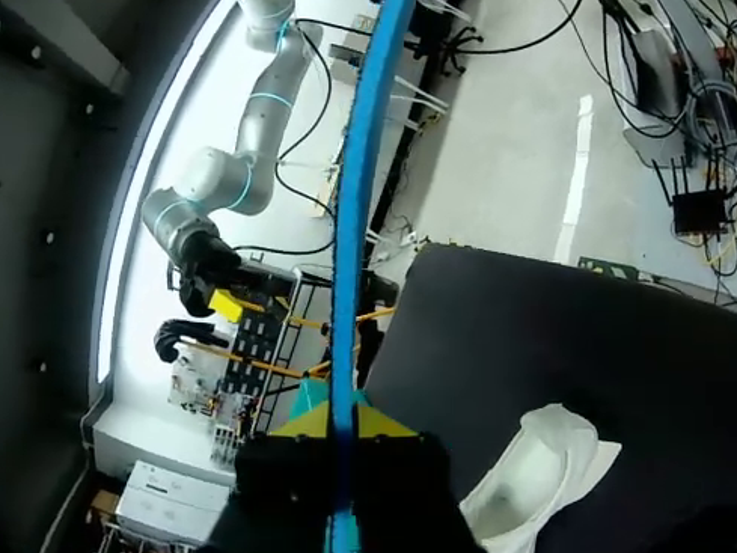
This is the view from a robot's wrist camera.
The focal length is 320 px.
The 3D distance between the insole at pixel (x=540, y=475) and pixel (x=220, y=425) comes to 3.79m.
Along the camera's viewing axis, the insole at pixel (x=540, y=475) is 0.22m out.
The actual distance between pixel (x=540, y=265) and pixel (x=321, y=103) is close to 3.18m.
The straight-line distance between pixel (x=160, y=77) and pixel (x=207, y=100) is 0.58m.
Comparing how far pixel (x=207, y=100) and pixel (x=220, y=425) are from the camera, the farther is pixel (x=220, y=425).
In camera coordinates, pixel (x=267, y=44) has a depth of 0.57m.
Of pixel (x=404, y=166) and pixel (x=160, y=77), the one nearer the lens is pixel (x=160, y=77).
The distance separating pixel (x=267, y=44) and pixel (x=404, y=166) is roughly 2.86m.
